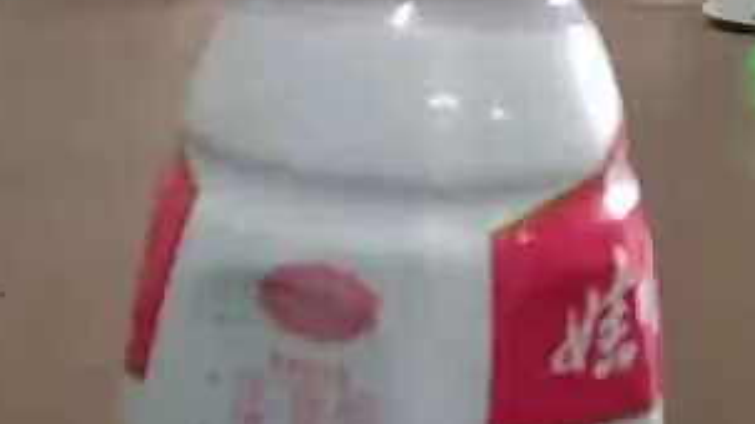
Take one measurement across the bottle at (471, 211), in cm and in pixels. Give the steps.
Actual span ≈ 4.8 cm
Endpoints: (156, 197), (646, 220)
Span in the image = sqrt((646 - 156)^2 + (220 - 197)^2) = 491 px
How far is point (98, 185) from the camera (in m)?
0.557
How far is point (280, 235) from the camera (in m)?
0.085
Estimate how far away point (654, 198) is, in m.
0.588
